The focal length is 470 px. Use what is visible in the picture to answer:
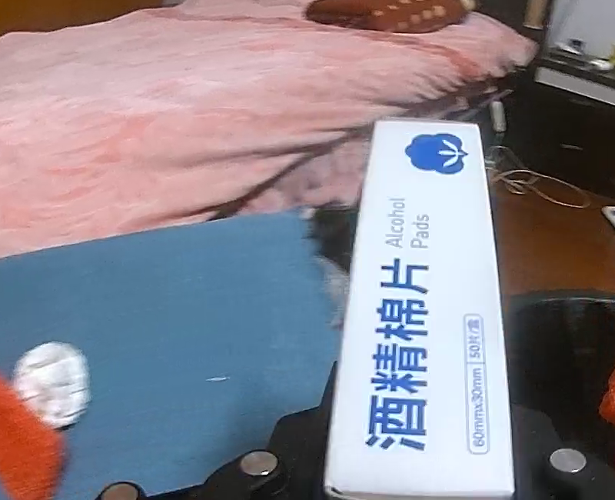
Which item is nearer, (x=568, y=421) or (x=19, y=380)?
(x=19, y=380)

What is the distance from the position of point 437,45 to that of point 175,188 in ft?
3.28

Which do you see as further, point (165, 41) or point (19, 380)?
point (165, 41)

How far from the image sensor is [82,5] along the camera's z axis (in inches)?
103.62

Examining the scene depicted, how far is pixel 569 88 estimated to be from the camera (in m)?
1.44

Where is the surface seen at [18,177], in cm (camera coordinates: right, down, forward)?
(-39.6, -9.4, 54.5)

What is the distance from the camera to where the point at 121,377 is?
0.31 metres

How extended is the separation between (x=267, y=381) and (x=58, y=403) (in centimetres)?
14.5

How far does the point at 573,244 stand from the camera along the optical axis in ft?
4.23

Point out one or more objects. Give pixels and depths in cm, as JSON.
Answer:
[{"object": "crumpled white wad", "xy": [54, 381], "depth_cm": 26.4}, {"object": "blue table", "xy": [144, 303], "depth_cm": 37.7}]

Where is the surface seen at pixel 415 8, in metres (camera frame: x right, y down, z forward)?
(0.337, -0.837, 1.445)

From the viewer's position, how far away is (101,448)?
0.26 m

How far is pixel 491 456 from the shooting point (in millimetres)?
68

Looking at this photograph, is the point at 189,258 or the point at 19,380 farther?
the point at 189,258

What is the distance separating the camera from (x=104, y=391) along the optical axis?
11.89 inches

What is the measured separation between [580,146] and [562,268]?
24.32 inches

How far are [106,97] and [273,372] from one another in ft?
2.04

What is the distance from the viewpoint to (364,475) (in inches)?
2.75
